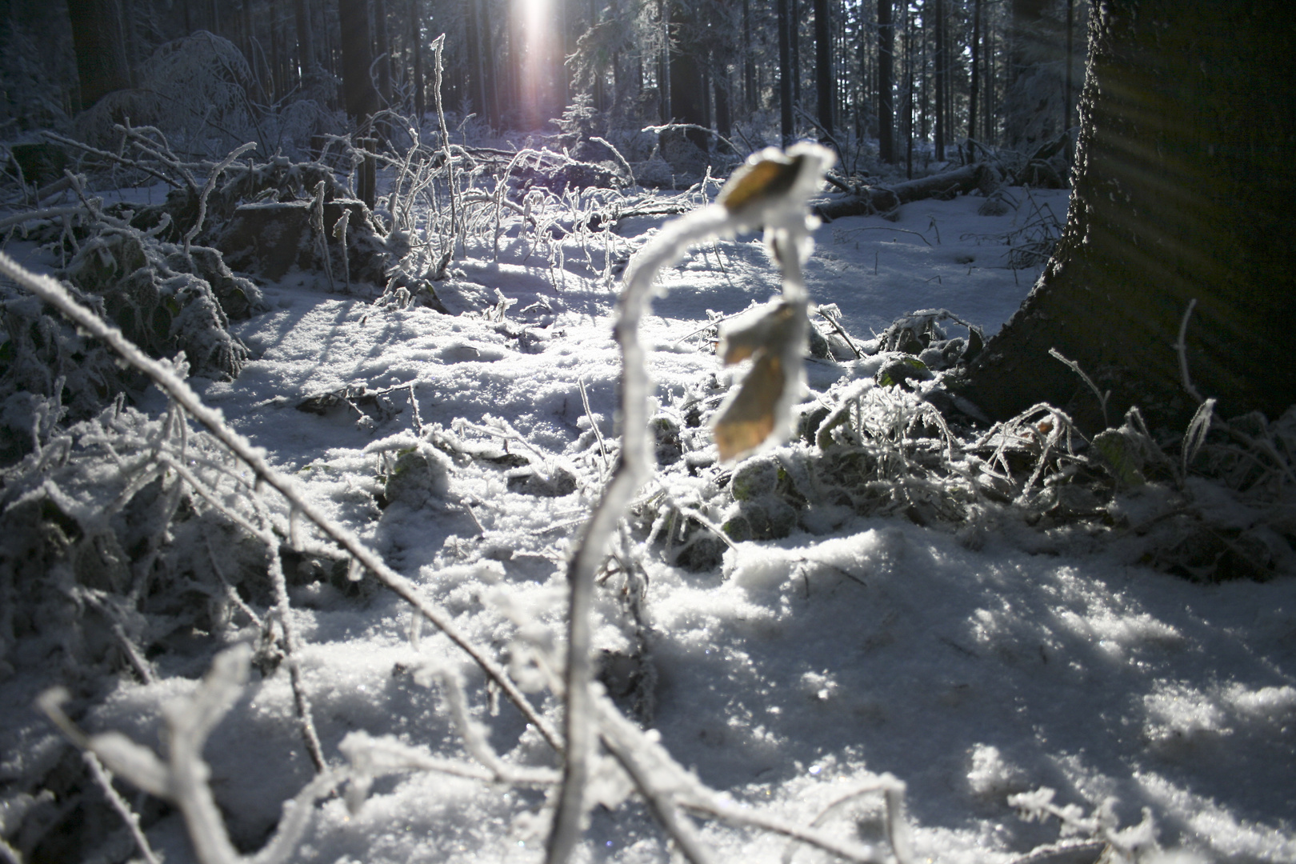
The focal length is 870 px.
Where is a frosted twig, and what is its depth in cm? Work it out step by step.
Position in the image: (294, 658)
Opposite edges: (269, 531), (318, 772)
Size in the image = sqrt((318 - 269)**2 + (772 - 531)**2) = 246 px
Actual size ~ 24.0 cm
Distance from the camera = focal length * actual size / size in the image = 870 * 24.0 / 246 = 84.9 cm
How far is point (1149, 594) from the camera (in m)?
0.991
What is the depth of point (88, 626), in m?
0.908
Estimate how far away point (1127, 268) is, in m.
1.149
